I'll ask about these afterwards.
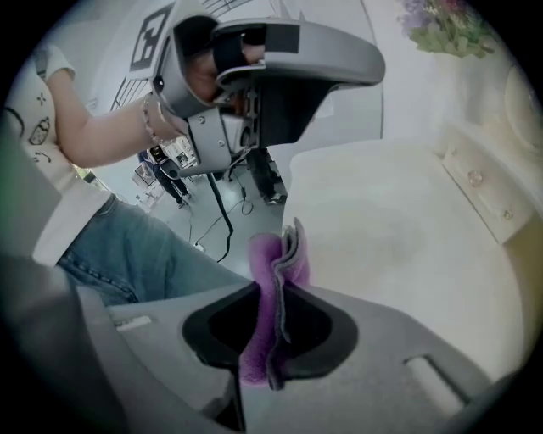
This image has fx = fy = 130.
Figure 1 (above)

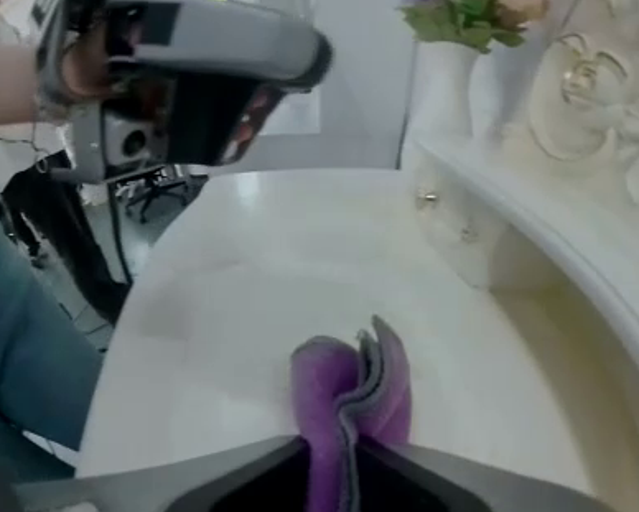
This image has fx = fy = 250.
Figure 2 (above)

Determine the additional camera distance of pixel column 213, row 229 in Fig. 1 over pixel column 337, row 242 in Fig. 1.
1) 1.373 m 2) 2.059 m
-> 1)
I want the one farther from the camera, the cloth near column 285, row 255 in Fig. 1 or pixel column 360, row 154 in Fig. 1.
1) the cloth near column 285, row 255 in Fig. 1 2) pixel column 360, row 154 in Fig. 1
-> 2)
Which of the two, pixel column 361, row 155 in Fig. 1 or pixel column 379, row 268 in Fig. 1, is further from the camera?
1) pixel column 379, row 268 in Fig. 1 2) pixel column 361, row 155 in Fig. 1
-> 2)
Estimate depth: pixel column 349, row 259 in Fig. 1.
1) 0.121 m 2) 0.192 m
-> 1)
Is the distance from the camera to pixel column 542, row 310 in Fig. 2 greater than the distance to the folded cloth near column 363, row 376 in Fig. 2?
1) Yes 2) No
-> 1)
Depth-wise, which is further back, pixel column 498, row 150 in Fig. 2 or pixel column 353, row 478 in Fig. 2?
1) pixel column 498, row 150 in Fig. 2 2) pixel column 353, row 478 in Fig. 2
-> 1)
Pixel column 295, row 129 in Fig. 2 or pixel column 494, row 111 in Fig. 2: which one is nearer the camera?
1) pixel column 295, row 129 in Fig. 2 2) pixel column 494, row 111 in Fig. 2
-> 2)
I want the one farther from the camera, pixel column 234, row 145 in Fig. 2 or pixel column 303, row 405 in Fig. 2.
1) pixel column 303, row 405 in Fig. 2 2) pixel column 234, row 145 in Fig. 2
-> 2)
